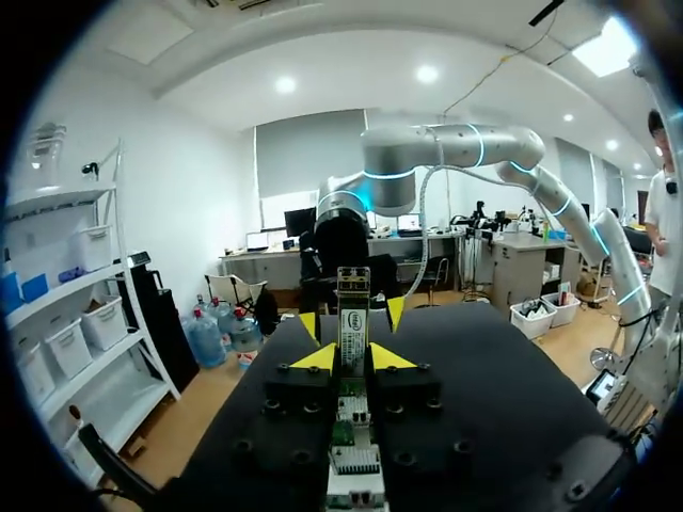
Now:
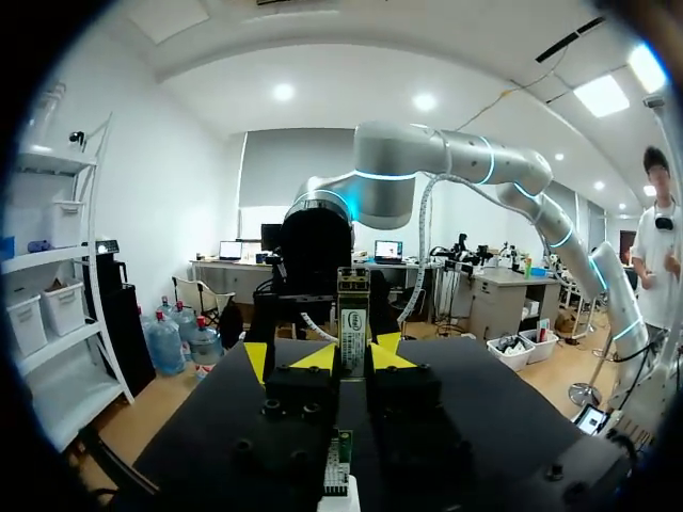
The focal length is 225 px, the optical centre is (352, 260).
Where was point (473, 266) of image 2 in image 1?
[492, 232]
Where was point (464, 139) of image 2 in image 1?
[454, 131]
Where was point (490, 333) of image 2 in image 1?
[513, 298]
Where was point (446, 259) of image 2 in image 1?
[467, 227]
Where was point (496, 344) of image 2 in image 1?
[519, 308]
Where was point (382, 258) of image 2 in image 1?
[405, 231]
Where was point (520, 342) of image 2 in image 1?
[542, 306]
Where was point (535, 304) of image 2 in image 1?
[555, 267]
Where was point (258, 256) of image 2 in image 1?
[285, 243]
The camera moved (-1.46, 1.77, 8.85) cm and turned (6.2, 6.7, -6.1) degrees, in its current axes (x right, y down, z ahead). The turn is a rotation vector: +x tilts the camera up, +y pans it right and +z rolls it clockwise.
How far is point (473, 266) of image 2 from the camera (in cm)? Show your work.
Same point in image 1: (492, 232)
Lens distortion: too large to triangulate
Depth: about 192.7 cm
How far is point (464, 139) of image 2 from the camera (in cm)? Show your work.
Same point in image 1: (454, 131)
Lens distortion: too large to triangulate
Depth: about 30.5 cm
